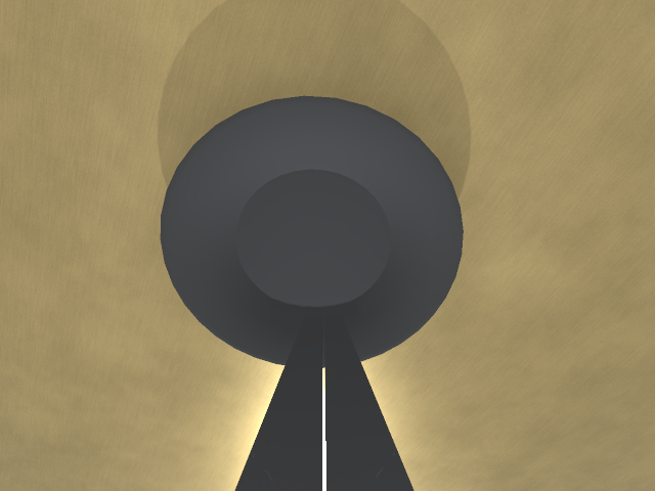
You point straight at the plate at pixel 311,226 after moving six millimetres left and eleven millimetres up.
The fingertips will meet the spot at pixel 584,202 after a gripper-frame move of one hundred thirty-eight millimetres right, twenty-three millimetres up and sixty-four millimetres forward.
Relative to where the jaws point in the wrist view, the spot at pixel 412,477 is two hundred twenty-two millimetres down.
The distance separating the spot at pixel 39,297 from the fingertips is one hundred eighty-seven millimetres.
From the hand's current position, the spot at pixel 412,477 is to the right.
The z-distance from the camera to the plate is one hundred seventy-four millimetres.
